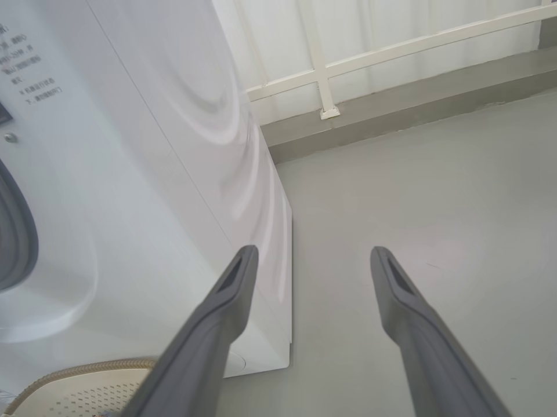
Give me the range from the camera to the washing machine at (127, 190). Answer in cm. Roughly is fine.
~25 centimeters

